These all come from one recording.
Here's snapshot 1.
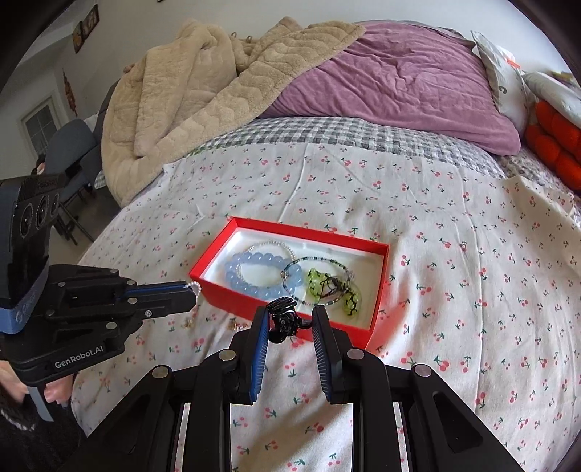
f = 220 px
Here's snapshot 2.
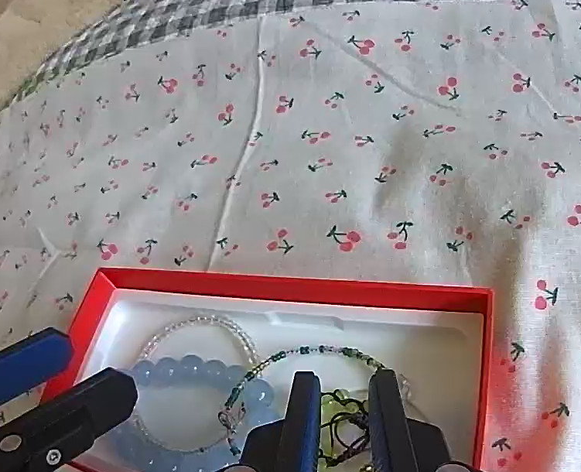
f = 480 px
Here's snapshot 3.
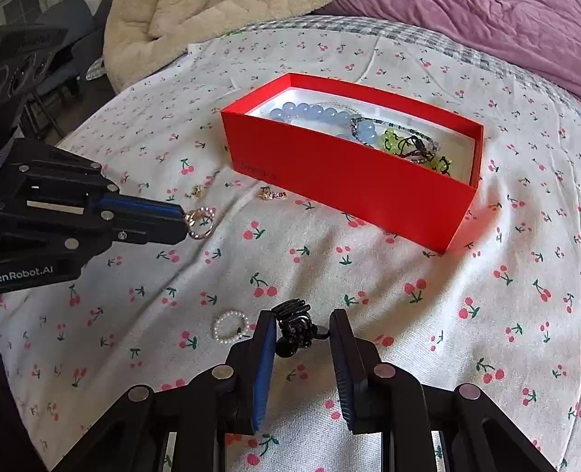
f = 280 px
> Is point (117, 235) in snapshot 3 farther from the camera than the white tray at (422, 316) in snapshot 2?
No.
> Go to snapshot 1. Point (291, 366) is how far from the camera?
19.2 cm.
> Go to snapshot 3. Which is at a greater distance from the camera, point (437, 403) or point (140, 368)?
Point (140, 368).
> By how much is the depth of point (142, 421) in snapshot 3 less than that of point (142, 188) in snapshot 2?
26.6 cm.
